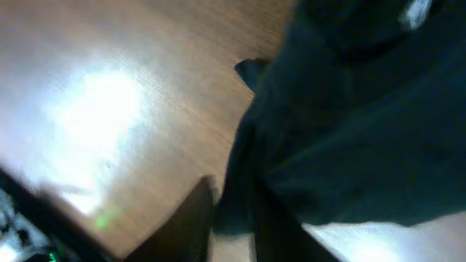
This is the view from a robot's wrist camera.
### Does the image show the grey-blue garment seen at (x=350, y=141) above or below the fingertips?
above

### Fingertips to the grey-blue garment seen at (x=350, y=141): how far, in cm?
11.9

